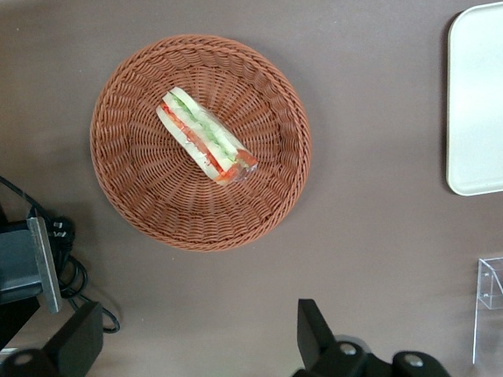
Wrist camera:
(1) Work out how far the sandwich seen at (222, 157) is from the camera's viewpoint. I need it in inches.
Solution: about 15 in
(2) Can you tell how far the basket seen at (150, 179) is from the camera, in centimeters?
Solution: about 50 cm
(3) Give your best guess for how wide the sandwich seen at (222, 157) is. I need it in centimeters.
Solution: about 5 cm
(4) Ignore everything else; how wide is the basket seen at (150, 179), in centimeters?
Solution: about 29 cm
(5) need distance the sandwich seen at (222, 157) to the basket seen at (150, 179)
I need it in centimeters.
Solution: about 17 cm
